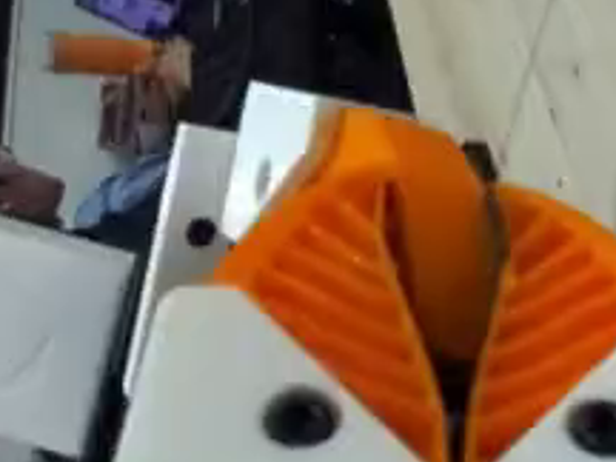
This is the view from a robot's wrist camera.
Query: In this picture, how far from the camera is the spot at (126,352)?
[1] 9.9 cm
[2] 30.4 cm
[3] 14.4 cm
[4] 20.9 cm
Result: 2
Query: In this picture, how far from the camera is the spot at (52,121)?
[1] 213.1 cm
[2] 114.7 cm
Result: 1
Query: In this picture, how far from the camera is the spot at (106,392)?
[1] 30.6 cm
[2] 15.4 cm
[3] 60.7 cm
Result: 1
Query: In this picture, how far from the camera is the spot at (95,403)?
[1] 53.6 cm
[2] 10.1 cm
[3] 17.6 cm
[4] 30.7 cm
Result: 4
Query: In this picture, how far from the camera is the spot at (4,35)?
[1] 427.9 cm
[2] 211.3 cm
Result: 2
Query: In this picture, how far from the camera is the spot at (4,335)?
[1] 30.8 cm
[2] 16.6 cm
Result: 1
